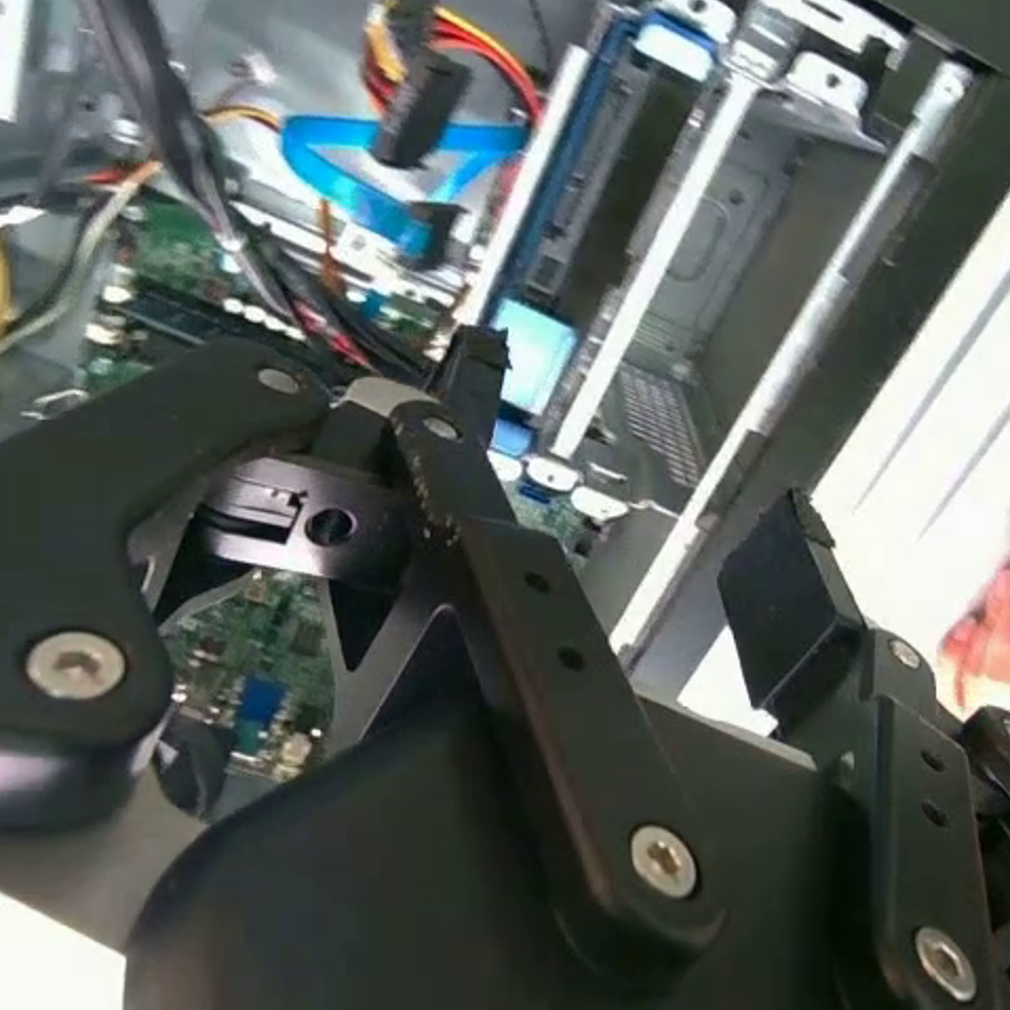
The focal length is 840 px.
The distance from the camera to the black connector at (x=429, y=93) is 6.7 inches.
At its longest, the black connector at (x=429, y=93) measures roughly 1.0 inches.
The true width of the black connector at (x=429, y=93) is 0.5 inches.
